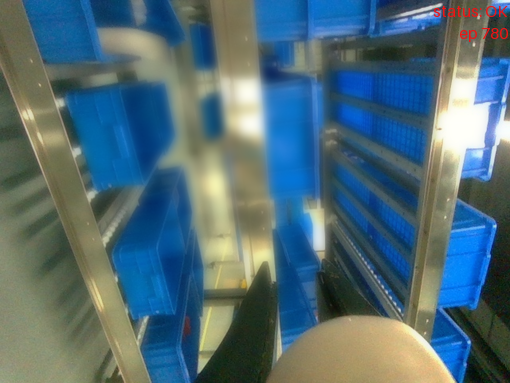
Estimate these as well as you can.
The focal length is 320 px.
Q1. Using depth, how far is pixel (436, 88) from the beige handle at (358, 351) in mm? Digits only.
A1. 938

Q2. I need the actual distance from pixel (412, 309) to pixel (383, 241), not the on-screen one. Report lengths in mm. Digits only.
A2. 371

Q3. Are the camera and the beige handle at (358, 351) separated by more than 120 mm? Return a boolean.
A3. false

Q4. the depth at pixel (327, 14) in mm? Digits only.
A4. 845

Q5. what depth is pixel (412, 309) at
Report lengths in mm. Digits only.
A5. 1163

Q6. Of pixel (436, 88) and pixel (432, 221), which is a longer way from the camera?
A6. pixel (432, 221)

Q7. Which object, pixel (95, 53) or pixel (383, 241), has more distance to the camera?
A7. pixel (383, 241)

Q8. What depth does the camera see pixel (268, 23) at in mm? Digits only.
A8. 816

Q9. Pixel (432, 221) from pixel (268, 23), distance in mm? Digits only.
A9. 749

